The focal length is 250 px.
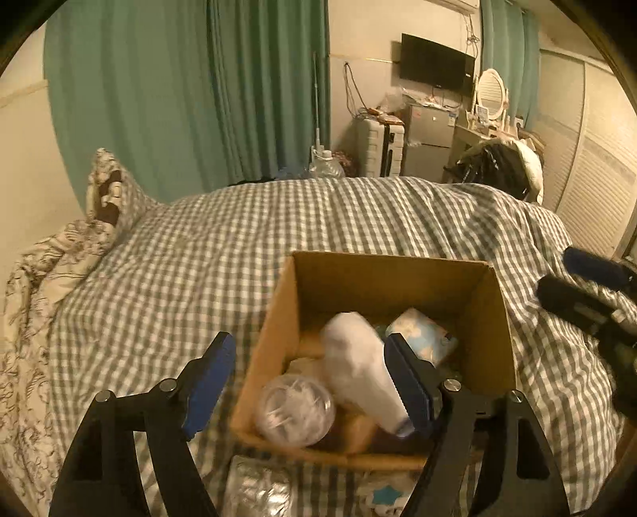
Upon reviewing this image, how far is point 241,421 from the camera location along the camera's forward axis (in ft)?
0.492

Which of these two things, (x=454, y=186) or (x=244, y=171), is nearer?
(x=454, y=186)

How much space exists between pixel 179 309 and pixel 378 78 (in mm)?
2147

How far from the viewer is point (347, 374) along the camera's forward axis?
18.4 cm

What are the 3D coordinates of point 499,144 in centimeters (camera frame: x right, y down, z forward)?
(103.0, -69.1, 88.6)

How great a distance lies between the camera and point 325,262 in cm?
25.2

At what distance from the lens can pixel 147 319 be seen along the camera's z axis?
0.945 feet

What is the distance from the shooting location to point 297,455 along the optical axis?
0.425 feet

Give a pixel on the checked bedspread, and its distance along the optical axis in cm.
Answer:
(199, 271), 35.7 cm

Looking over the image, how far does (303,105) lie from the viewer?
1.726 m

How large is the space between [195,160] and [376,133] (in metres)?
1.221

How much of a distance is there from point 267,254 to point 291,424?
26.7 cm

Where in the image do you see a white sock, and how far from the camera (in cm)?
(360, 382), 17.7 cm

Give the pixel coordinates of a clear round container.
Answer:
(295, 410)

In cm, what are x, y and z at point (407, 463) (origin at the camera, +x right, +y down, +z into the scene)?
(6.7, 12.9, 11.7)

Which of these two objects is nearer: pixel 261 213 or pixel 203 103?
pixel 261 213

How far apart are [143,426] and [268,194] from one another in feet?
1.673

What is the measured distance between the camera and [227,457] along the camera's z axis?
187mm

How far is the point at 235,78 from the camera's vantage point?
4.846 ft

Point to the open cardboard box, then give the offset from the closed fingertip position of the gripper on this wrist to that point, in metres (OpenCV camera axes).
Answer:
(493, 318), offset (0.183, 0.011, 0.059)

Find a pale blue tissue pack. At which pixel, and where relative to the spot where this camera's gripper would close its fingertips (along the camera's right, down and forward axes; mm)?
(421,338), offset (122, 37, 107)

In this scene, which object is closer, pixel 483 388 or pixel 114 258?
pixel 483 388
